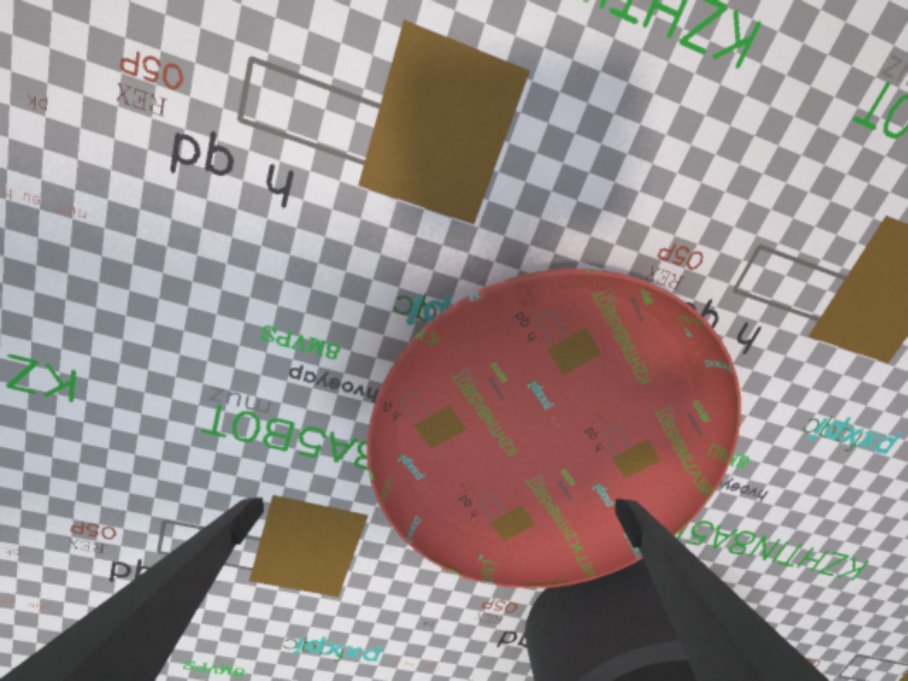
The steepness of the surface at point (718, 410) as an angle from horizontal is 55 degrees.
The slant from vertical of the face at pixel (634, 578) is 0 degrees.
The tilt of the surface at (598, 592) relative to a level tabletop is 90 degrees.
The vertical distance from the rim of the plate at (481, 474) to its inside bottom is 15 mm.
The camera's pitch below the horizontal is 65 degrees.
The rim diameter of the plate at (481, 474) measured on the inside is 140 mm.
